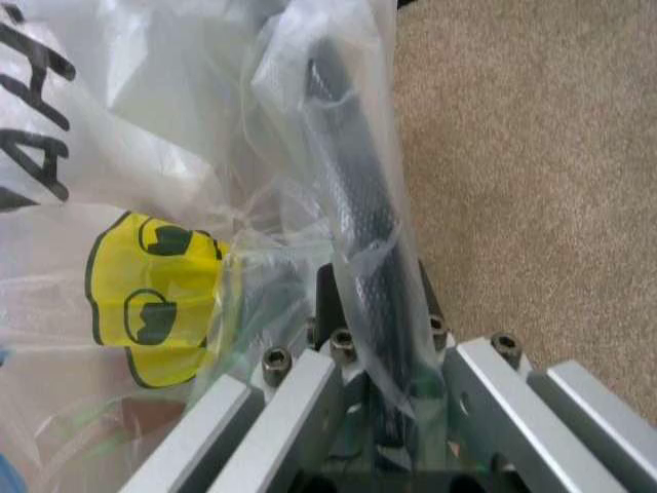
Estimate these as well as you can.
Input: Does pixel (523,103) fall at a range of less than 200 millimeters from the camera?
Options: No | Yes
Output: No
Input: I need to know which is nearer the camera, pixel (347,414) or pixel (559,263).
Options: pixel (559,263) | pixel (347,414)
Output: pixel (347,414)
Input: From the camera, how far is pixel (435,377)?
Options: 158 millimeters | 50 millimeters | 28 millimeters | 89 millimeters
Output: 89 millimeters
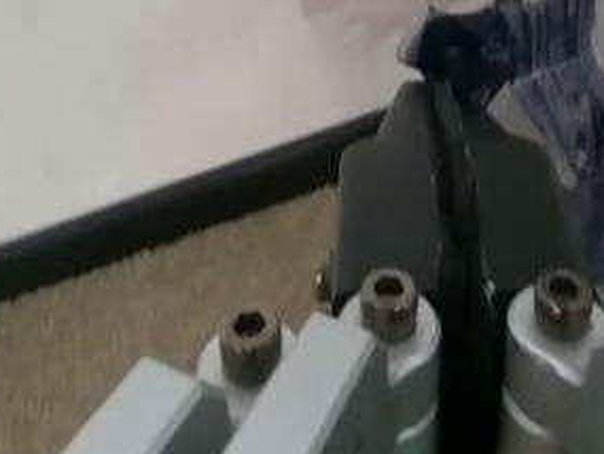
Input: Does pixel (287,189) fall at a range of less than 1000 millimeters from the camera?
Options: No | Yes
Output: Yes
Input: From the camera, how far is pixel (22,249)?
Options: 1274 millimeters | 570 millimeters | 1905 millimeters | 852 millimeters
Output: 570 millimeters
